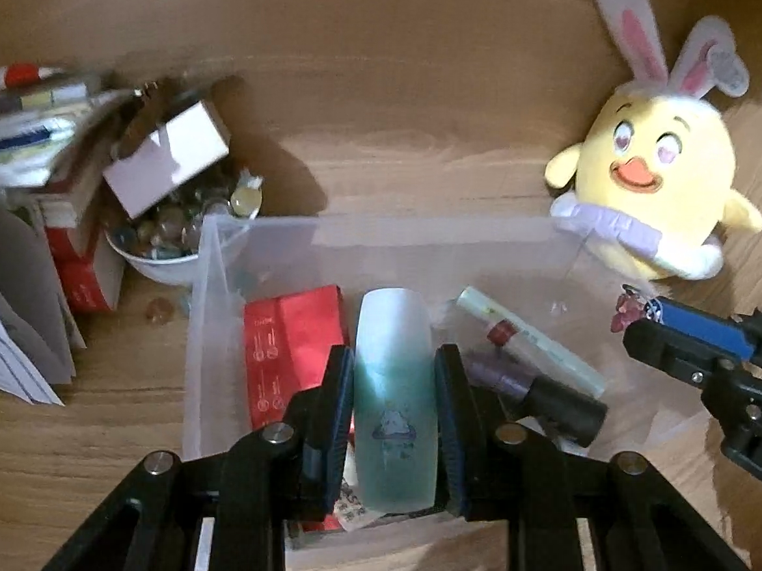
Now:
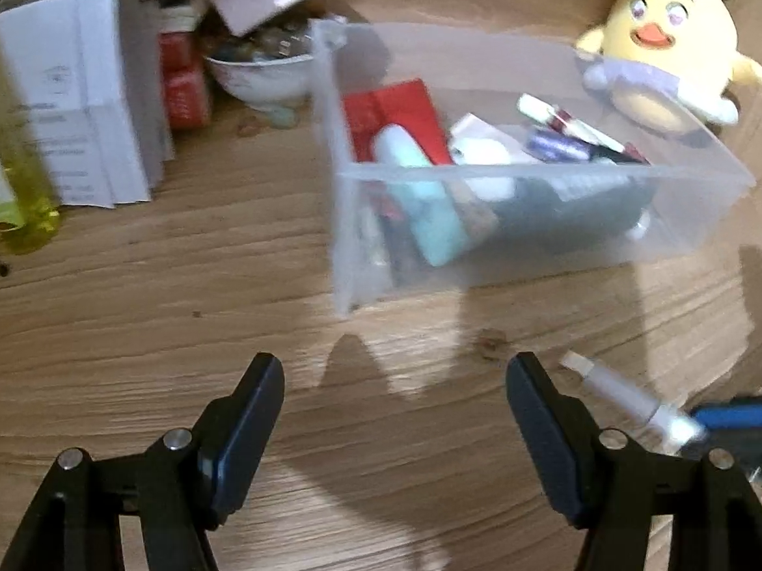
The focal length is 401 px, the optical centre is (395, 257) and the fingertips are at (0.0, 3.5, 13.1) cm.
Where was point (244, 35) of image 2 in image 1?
[143, 214]
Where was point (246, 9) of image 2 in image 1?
[140, 187]
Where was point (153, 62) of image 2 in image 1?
[41, 263]
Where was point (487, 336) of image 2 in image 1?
out of view
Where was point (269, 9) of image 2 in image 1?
[165, 186]
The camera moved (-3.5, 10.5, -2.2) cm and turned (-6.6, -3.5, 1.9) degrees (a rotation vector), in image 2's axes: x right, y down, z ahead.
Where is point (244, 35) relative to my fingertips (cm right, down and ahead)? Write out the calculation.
Same point in image 1: (143, 214)
Lens distortion: too large to triangulate
Depth ~ 22.9 cm
Right of the camera ~ -10.3 cm
Down from the camera ~ -15.1 cm
From the fingertips = (right, down, depth) - fingertips = (-10.3, -15.1, 22.9) - (0.0, 3.5, 13.1) = (-10.3, -18.6, 9.8) cm
If I closed now, would that point be between the fingertips? no
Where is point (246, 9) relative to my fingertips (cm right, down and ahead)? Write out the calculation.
Same point in image 1: (140, 187)
Lens distortion: too large to triangulate
Depth ~ 21.4 cm
Right of the camera ~ -9.8 cm
Down from the camera ~ -16.3 cm
From the fingertips = (right, down, depth) - fingertips = (-9.8, -16.3, 21.4) - (0.0, 3.5, 13.1) = (-9.8, -19.8, 8.3) cm
If I closed now, would that point be between the fingertips? no
